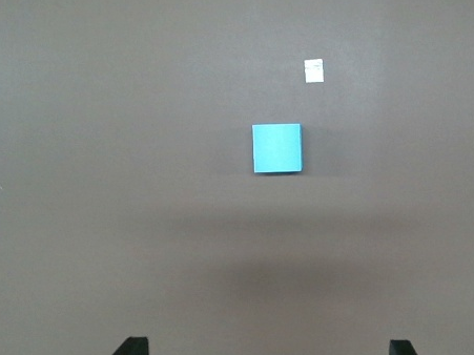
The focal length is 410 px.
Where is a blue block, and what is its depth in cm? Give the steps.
Location: (277, 142)
Edges: (253, 148), (301, 148)
Size in pixels = 301 − 253 = 48 px
True size ≈ 6.0 cm
Distance = focal length × true size ÷ size in pixels = 410 × 6.0 ÷ 48 = 51.2 cm
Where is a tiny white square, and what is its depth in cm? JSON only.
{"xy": [312, 65], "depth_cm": 55.4}
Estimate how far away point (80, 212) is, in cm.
59.3
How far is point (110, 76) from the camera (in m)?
0.561
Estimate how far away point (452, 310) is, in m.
0.606
